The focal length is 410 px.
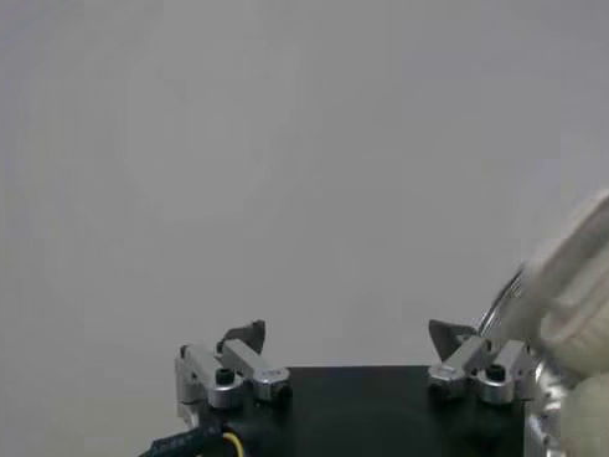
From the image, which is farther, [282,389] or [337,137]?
[337,137]

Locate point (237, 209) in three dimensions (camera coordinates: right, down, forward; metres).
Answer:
(-0.090, -0.026, 0.557)

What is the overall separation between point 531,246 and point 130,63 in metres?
0.607

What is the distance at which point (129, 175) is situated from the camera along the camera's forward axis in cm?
56.0

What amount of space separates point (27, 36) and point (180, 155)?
257mm

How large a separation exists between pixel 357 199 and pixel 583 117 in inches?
13.56

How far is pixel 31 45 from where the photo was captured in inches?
22.19

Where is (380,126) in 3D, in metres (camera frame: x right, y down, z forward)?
(0.104, -0.140, 0.560)

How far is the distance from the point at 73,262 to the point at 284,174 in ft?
0.996

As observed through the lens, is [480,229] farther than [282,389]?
Yes

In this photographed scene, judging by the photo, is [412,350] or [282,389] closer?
[282,389]

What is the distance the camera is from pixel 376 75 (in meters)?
0.561

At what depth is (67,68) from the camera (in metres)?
0.564

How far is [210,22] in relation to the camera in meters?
0.568

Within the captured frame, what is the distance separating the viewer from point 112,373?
0.548 metres

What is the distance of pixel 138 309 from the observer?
551 millimetres

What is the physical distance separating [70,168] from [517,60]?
63.3cm

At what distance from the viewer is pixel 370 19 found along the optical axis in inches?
22.27

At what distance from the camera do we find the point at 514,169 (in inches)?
22.06

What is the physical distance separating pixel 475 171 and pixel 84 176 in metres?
0.532

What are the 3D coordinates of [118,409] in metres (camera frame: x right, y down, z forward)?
(-0.246, 0.239, 0.546)
